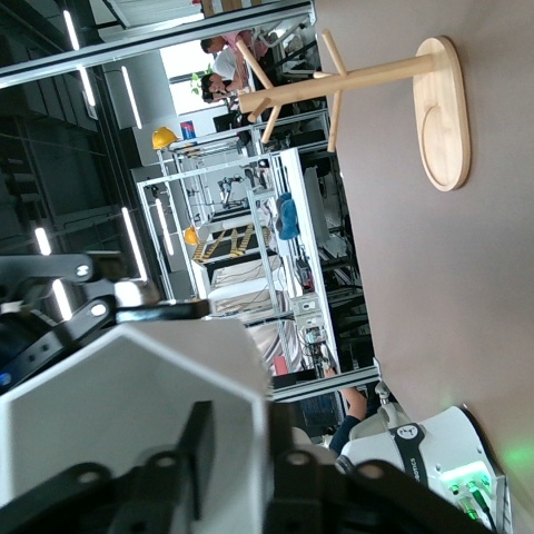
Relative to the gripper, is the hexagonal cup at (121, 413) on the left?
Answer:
Yes.
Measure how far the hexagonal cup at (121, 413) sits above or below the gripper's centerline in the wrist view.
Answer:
3 millimeters up.
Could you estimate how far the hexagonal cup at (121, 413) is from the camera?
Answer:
Around 167 millimeters.
